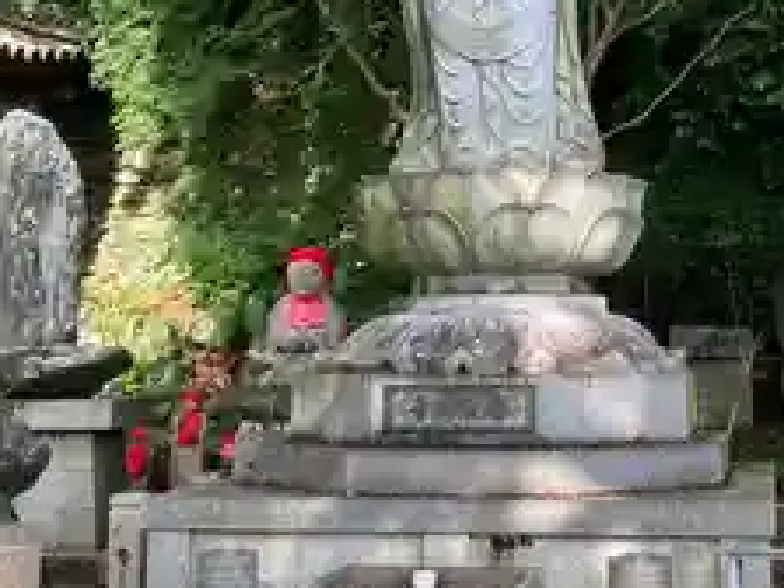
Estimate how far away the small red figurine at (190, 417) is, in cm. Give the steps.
Opposite edges: (193, 388), (188, 447)
True size ≈ 33.5 cm
Apparent size = √((193 − 188)² + (447 − 388)²) = 59 px
Focal length ≈ 1480 px
Depth = focal length × true size ÷ apparent size = 1480 × 33.5 ÷ 59 = 840.3 cm
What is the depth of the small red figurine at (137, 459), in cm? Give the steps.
Opposite edges: (140, 424), (135, 487)
True size ≈ 37.1 cm
Apparent size = √((140 − 135)² + (487 − 424)²) = 63 px
Depth = focal length × true size ÷ apparent size = 1480 × 37.1 ÷ 63 = 871.6 cm
